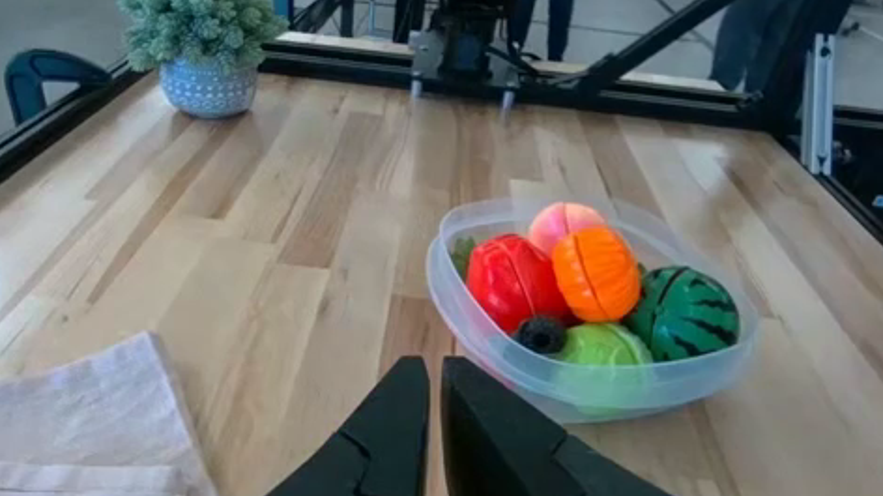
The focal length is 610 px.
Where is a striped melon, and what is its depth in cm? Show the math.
Position in the image: (685, 320)
Endpoints: (625, 321), (734, 303)
Span in pixels = √((734 - 625)² + (321 - 303)²) = 110 px
Actual span ≈ 5.6 cm
Depth = focal length × actual span / span in pixels = 610 × 5.6 / 110 = 31.1 cm
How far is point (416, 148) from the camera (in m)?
0.595
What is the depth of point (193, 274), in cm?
40.5
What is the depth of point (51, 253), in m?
0.409
